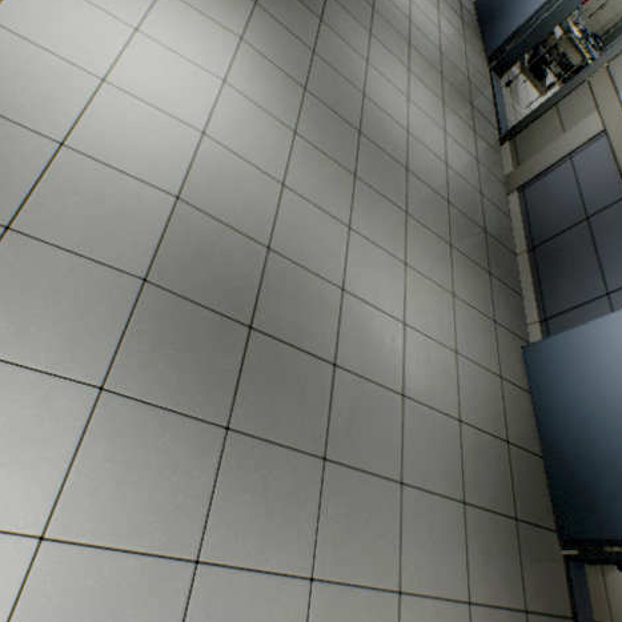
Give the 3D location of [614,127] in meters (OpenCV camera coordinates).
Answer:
(2.65, -1.58, 3.85)

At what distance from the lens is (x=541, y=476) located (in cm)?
289

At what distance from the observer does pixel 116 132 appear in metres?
2.11

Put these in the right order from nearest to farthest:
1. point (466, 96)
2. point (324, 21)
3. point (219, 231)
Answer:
point (219, 231)
point (324, 21)
point (466, 96)

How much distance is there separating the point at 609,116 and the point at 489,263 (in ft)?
5.64

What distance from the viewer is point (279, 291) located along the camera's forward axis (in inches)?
87.3

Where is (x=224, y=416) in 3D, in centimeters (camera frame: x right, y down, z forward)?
(-36, 45, 175)

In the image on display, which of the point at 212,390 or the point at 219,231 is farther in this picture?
the point at 219,231

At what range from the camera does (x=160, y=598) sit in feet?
4.38

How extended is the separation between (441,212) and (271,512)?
283 centimetres

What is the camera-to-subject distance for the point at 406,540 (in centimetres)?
200

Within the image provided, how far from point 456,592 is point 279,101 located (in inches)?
121

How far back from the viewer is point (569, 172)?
13.5 feet

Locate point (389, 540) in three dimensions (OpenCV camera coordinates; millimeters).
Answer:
(378, 1106, 1941)

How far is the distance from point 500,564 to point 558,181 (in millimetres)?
3507

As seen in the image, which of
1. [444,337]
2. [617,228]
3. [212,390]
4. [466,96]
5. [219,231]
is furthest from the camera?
[466,96]

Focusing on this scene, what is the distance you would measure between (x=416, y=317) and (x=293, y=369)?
1112 mm

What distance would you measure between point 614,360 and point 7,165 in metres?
3.51

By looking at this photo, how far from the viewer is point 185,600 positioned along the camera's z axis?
1371 mm

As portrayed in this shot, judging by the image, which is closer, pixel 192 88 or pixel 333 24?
pixel 192 88

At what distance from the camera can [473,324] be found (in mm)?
3195

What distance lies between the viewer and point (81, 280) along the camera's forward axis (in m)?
1.69

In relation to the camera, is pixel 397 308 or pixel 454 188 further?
pixel 454 188
